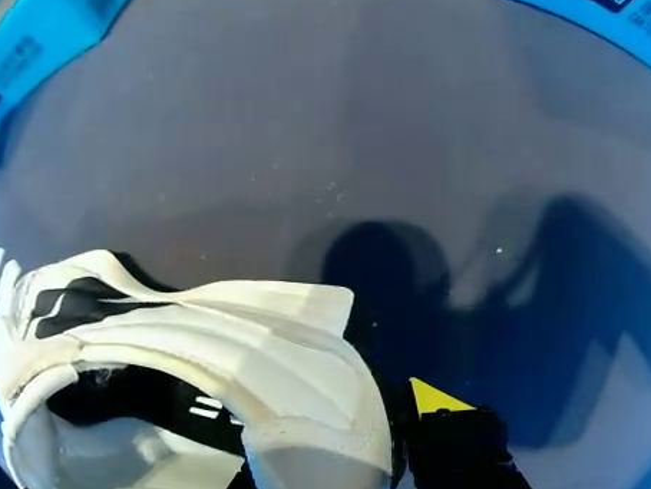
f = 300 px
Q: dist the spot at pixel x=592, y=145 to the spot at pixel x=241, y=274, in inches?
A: Around 10.4 in
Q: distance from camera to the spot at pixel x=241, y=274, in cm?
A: Around 16.5 cm
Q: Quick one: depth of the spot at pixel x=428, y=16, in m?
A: Around 0.176 m
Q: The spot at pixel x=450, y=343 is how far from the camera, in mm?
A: Around 151 mm
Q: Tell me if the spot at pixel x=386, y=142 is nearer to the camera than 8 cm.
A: No
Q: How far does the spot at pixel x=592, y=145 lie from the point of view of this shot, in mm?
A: Around 155 mm
